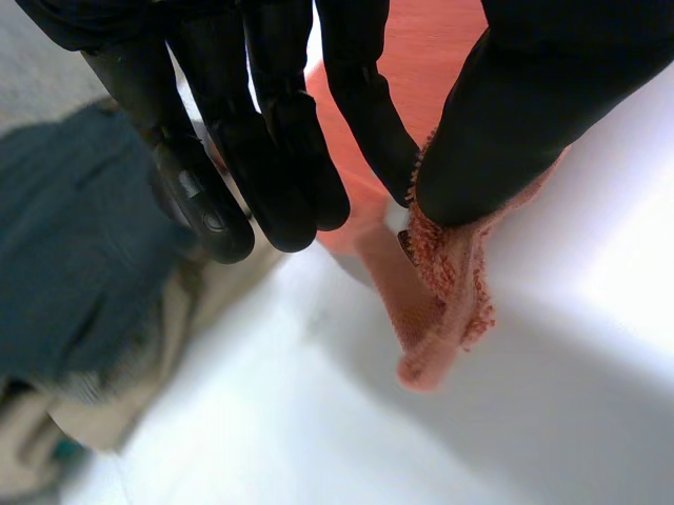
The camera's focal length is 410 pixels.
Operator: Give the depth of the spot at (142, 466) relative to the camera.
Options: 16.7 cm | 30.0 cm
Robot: 30.0 cm
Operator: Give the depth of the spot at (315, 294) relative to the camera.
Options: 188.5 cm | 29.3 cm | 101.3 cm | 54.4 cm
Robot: 29.3 cm
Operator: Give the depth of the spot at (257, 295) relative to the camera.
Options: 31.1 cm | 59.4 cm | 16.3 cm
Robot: 31.1 cm
